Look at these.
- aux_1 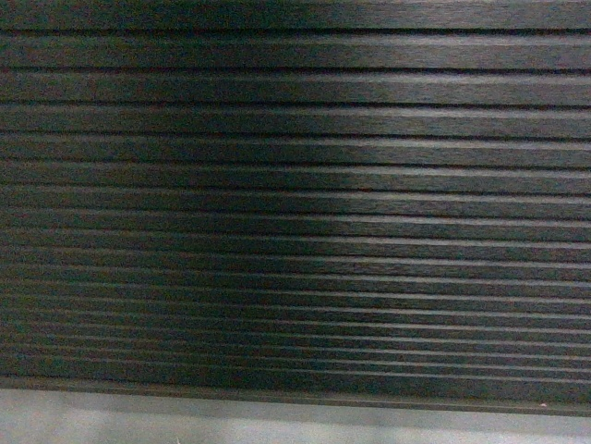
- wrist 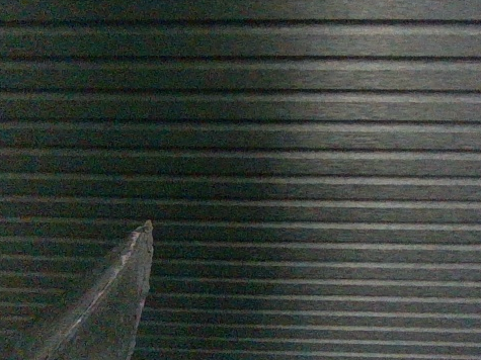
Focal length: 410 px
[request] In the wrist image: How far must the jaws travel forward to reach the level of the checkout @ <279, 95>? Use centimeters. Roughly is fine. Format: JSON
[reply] {"value_cm": 18}
